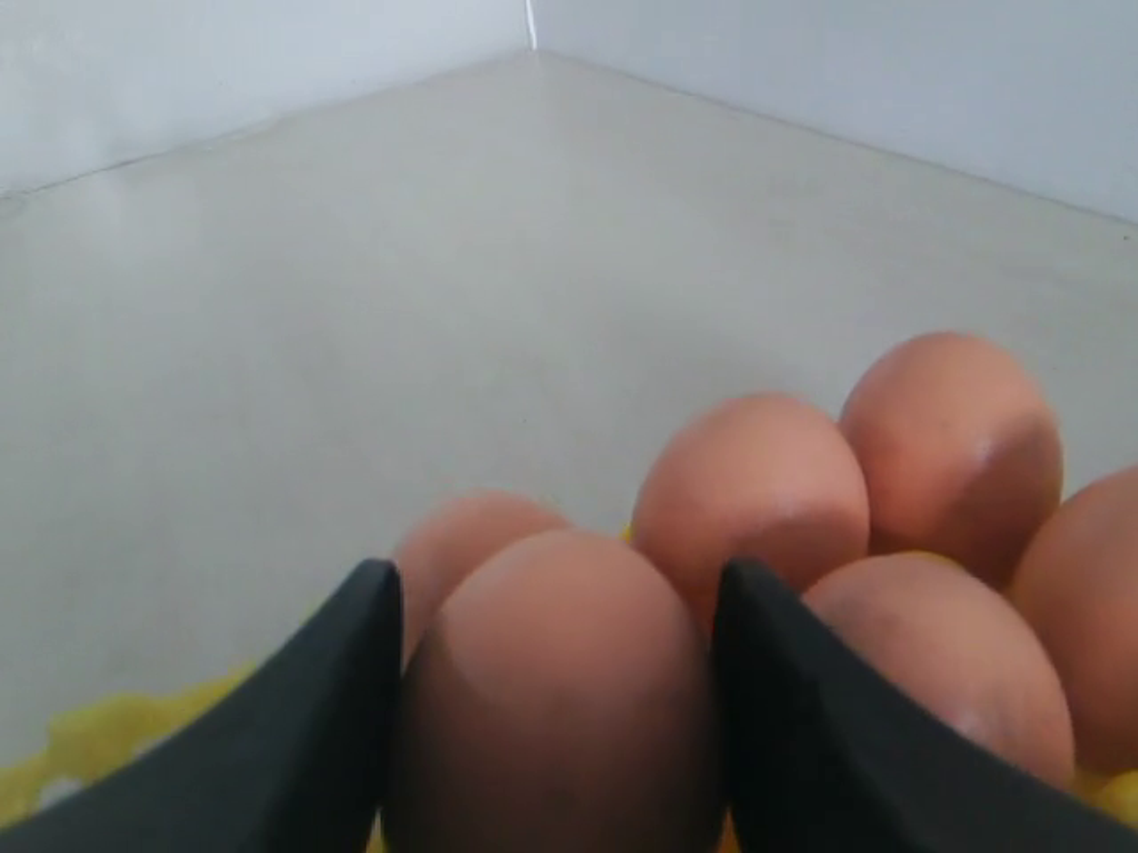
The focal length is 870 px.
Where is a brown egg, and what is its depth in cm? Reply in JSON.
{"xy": [555, 729], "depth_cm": 8.7}
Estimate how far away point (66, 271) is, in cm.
46.5
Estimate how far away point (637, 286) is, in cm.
35.8
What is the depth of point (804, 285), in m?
0.341
